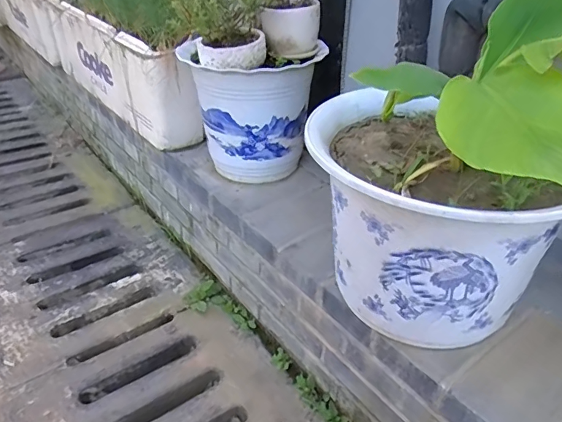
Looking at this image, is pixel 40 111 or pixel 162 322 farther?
pixel 40 111

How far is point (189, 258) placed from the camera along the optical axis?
4.135 ft

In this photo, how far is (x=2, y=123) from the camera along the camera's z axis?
2054 mm

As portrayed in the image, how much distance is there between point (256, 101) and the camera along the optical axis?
35.64 inches

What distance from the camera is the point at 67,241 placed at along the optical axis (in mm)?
1293

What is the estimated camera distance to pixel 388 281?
1.947 feet

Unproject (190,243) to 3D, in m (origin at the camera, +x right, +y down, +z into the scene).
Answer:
(-0.240, 0.087, 1.218)

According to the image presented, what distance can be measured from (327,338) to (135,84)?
791 millimetres

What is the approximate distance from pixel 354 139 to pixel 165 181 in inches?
26.74

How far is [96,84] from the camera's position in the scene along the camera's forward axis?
4.865 feet

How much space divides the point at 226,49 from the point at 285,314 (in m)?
0.526

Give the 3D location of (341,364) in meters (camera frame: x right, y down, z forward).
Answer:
(0.105, 0.267, 0.798)

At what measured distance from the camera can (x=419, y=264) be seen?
548 millimetres

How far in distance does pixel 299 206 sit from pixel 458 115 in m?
0.532

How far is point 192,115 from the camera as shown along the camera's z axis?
44.00 inches

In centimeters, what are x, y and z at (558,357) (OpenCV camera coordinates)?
(38.0, 20.1, 63.0)

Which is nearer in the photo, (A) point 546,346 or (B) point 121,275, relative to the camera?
(A) point 546,346

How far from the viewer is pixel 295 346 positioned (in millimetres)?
912

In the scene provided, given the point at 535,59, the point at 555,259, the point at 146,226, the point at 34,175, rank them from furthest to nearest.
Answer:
the point at 34,175 → the point at 146,226 → the point at 555,259 → the point at 535,59

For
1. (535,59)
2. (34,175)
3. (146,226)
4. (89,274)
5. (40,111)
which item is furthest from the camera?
(40,111)

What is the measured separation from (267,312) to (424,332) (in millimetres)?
415

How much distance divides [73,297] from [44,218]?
16.70 inches

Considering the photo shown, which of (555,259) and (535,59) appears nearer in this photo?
(535,59)
